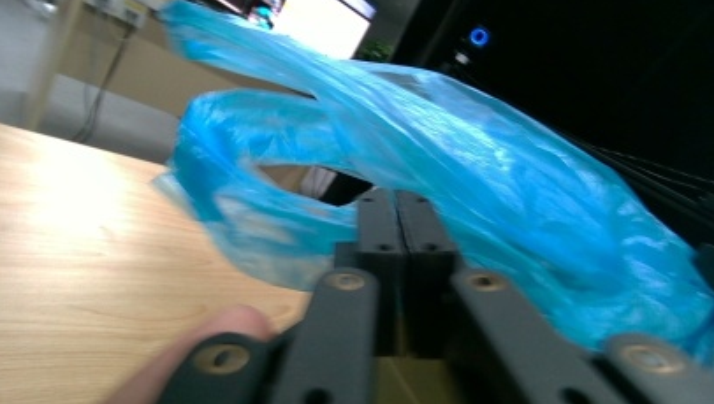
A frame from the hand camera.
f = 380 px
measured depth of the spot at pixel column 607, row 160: 108.1 cm.
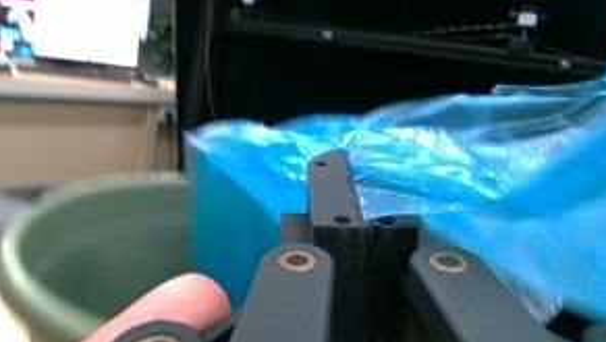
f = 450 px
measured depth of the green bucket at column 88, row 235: 27.5 cm.
